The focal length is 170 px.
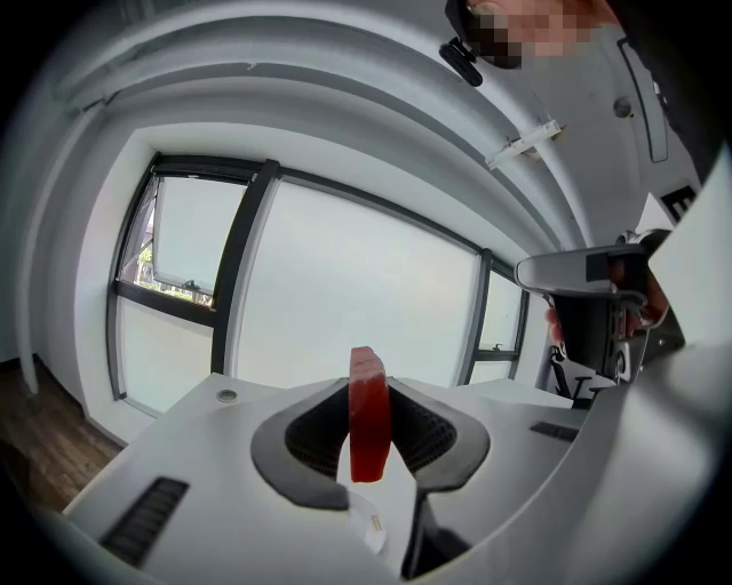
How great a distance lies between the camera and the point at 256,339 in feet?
2.635

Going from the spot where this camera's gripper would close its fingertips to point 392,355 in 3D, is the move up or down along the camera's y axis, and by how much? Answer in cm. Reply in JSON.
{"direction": "down", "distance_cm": 33.9}

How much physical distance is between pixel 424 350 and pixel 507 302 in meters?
1.046

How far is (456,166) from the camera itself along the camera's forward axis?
0.773 meters

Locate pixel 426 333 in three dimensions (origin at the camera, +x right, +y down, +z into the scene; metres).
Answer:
(0.412, 0.266, 1.138)

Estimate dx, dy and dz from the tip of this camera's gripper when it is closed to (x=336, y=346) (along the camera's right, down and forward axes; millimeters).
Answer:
(-173, 242, 832)

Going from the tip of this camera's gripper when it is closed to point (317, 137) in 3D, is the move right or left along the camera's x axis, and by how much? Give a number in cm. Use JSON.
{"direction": "left", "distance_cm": 21.0}

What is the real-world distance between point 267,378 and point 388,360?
2.378ft

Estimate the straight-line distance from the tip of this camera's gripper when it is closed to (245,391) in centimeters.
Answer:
57.5

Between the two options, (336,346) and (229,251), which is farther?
(336,346)

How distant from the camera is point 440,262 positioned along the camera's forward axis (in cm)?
116.1

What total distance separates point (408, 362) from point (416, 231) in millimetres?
887

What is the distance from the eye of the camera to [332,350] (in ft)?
3.066

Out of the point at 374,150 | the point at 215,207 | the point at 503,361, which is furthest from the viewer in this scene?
the point at 503,361

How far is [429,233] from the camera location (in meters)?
1.123

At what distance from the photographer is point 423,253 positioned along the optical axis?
1110 millimetres

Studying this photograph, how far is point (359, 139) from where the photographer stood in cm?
60.7

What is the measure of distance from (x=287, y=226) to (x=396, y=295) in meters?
0.737

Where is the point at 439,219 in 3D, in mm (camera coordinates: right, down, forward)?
(476, -485, 1017)

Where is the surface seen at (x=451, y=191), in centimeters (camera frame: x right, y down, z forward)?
(44.3, -54.1, 76.9)

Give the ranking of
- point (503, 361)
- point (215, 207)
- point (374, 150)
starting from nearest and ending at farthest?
1. point (374, 150)
2. point (215, 207)
3. point (503, 361)

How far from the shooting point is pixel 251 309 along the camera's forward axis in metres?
0.792

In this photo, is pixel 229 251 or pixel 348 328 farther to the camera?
pixel 348 328

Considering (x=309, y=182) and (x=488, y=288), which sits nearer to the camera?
(x=309, y=182)

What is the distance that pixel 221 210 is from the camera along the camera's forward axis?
0.749 metres

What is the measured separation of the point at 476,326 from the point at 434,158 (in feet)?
3.911

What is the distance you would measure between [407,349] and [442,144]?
1213 mm
